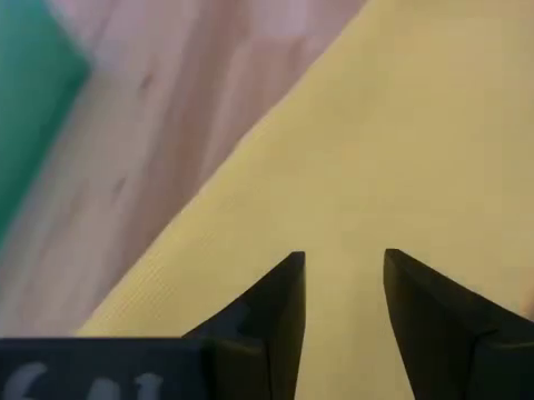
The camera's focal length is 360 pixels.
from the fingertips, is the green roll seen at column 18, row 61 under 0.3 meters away Yes.
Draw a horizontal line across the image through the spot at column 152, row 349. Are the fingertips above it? Yes.
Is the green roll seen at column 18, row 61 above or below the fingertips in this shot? Above.
